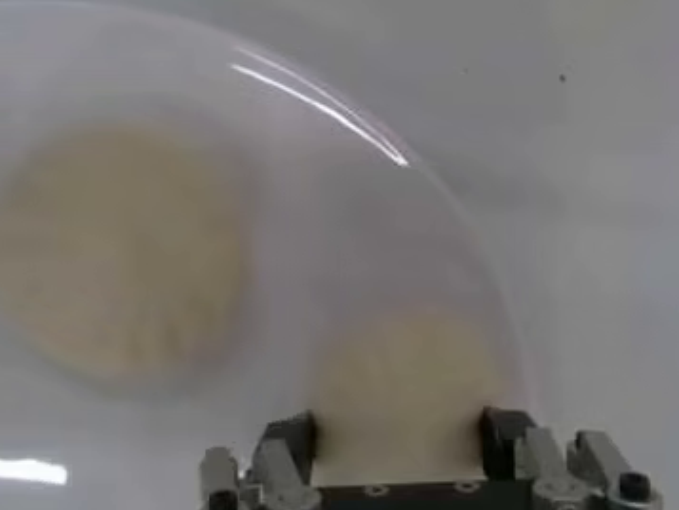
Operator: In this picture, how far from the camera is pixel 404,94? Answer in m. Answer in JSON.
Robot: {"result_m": 0.270}
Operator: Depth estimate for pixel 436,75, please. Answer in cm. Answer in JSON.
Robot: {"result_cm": 27.6}
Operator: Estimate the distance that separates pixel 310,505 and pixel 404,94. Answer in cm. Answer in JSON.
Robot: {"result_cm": 18.1}
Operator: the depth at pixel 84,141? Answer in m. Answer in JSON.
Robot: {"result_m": 0.216}
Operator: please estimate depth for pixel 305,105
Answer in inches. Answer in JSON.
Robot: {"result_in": 9.4}
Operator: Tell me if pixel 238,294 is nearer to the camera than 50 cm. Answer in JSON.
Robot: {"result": true}
